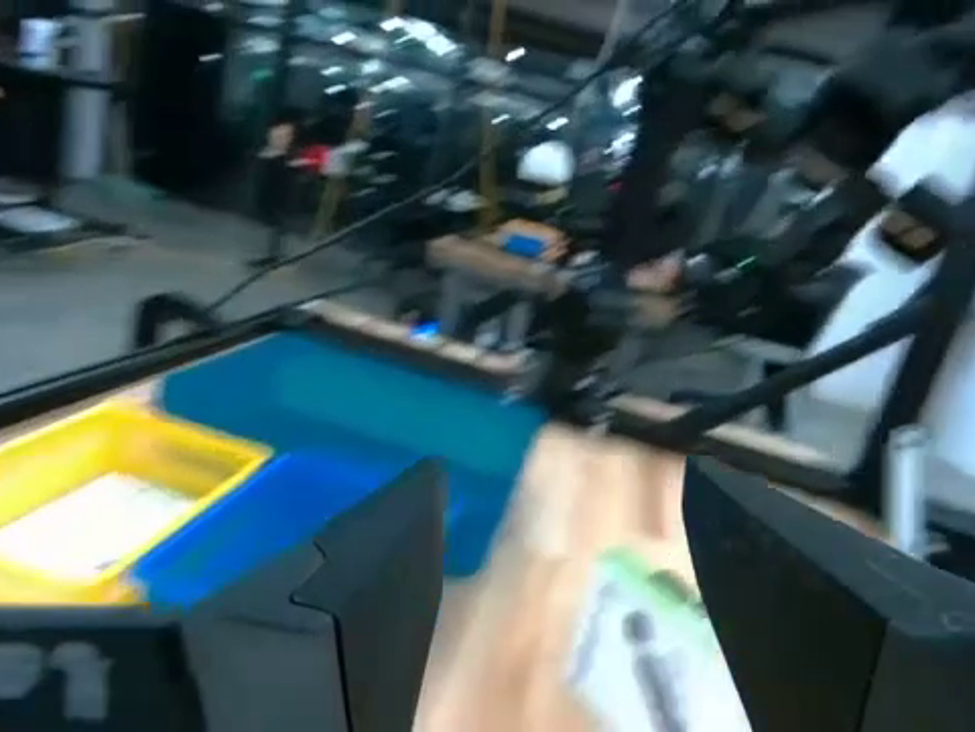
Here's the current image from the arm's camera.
> What is the Euclidean distance from the gripper fingertips to the bin located at [23, 527]? Reply in plain English.
Close to 0.360 m.
